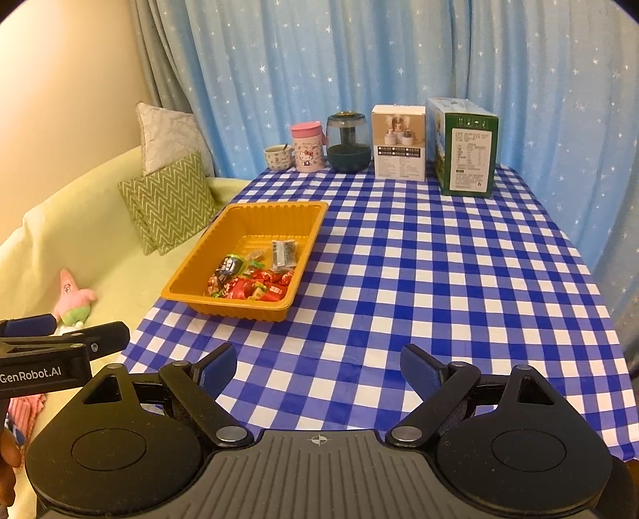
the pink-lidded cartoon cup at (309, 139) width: 8.4 cm
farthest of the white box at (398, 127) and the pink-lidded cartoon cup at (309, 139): the pink-lidded cartoon cup
